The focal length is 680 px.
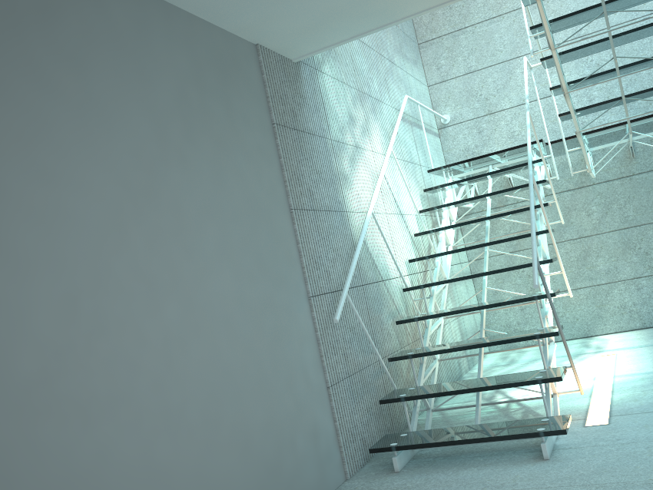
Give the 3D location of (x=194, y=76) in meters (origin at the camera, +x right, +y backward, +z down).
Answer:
(-0.51, -2.58, -0.65)

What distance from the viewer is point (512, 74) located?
19.1 ft

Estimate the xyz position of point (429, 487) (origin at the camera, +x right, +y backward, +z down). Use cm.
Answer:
(40, -267, 94)

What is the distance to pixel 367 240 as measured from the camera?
12.7 feet

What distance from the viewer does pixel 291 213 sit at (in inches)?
121

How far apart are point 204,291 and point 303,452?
2.71 feet

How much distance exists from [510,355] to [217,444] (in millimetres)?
3840

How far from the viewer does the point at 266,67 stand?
3165 millimetres

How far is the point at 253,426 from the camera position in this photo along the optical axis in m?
2.43

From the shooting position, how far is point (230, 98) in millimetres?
2804

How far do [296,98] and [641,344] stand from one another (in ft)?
10.2

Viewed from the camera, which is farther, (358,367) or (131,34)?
(358,367)

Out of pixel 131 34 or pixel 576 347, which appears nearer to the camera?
pixel 131 34

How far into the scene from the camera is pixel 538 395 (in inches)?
152

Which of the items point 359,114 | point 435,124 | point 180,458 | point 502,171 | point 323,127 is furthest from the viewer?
point 435,124

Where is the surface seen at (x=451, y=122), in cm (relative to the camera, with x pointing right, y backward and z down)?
(111, -606, -109)

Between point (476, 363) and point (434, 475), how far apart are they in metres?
2.79

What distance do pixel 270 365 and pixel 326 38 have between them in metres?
1.60

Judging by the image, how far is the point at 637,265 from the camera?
549cm

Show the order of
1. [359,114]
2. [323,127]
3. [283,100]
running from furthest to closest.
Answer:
[359,114], [323,127], [283,100]

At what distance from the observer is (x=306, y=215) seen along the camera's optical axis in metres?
3.19

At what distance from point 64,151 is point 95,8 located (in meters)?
0.56

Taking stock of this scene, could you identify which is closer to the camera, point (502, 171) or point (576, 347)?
point (502, 171)
